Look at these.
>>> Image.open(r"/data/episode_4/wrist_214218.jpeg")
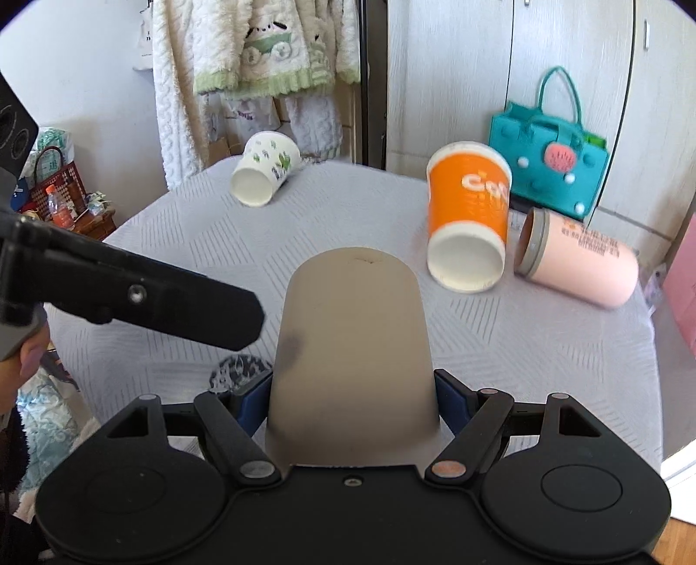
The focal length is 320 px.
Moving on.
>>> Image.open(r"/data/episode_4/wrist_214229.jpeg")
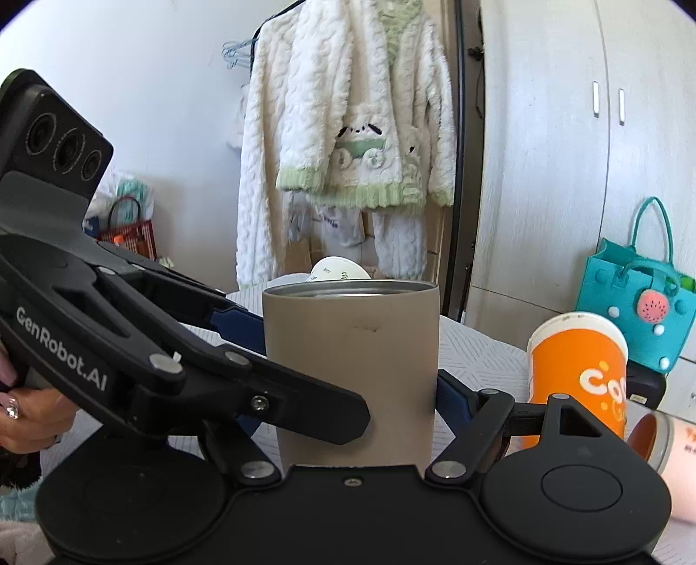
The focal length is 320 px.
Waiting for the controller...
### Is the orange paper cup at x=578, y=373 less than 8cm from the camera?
no

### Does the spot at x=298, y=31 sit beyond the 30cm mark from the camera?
yes

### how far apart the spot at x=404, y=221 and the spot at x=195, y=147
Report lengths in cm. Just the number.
91.8

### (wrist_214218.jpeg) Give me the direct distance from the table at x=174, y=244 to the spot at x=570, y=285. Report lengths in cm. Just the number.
38.5

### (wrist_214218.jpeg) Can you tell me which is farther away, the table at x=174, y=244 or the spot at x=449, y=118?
spot at x=449, y=118

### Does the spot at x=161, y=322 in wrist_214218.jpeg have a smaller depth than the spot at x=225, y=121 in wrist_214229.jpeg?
yes

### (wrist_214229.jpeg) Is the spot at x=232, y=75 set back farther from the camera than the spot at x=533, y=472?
yes

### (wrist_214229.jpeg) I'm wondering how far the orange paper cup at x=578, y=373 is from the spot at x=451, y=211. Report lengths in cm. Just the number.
98.5

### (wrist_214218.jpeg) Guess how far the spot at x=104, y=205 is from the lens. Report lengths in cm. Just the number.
80.4

